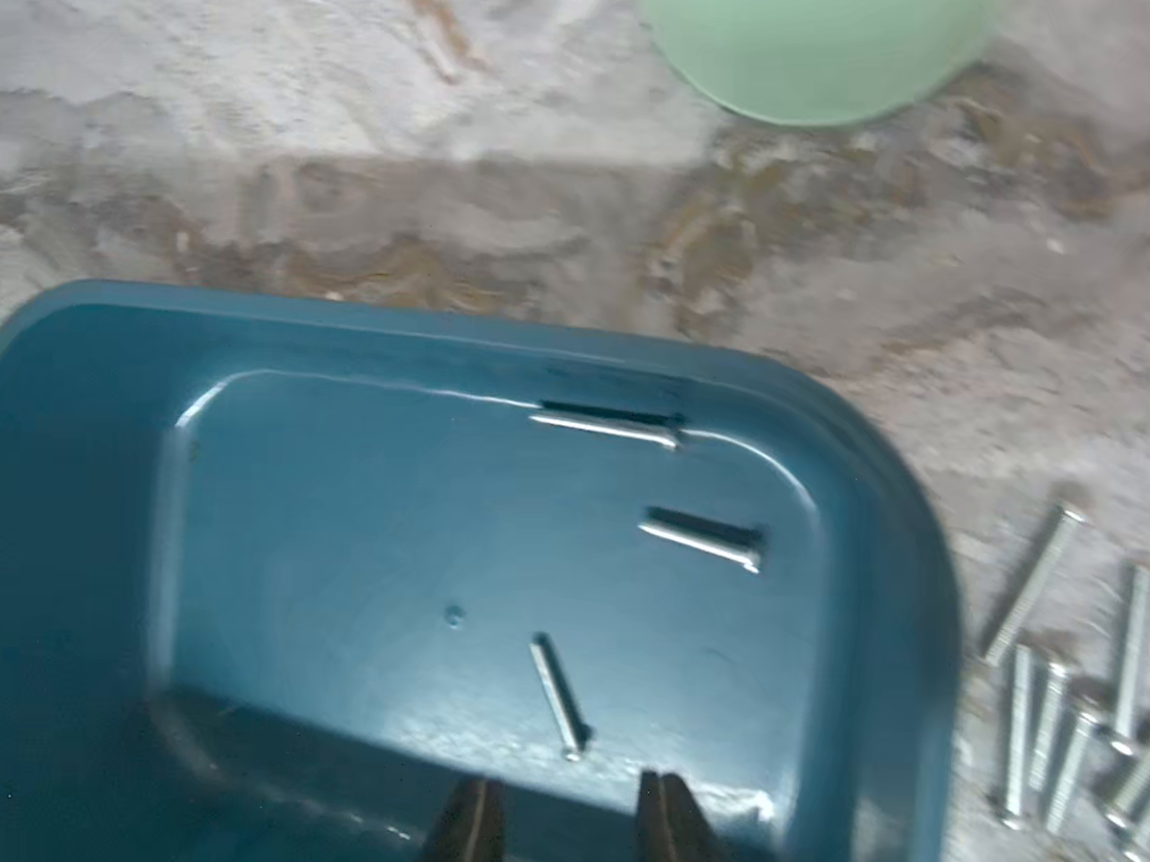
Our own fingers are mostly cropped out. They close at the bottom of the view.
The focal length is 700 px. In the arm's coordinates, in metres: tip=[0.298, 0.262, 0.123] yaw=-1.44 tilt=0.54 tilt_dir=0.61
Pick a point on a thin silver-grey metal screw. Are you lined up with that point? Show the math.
Thin silver-grey metal screw: pixel (1067, 515)
Spot straight below the gripper: (680, 610)
Error right in the picture ≈ 0.097 m
Error up in the picture ≈ 0.030 m
Picture right, in the arm's axes = (cos(yaw), sin(yaw)) = (cos(-1.44), sin(-1.44)) = (0.130, -0.991)
Picture up, in the arm's axes = (-sin(yaw), cos(yaw)) = (0.991, 0.130)
Move = error right × picture right + error up × picture up = 0.097 × (0.130, -0.991) + 0.030 × (0.991, 0.130) = (0.042, -0.092) m
New position = tip + move = (0.298, 0.262) + (0.042, -0.092) = (0.340, 0.170) m
Length of the move = √(0.042² + (-0.092)²) = 0.101 m
Lined up (within 0.02 m)? 0.101 ≥ 0.02, so no
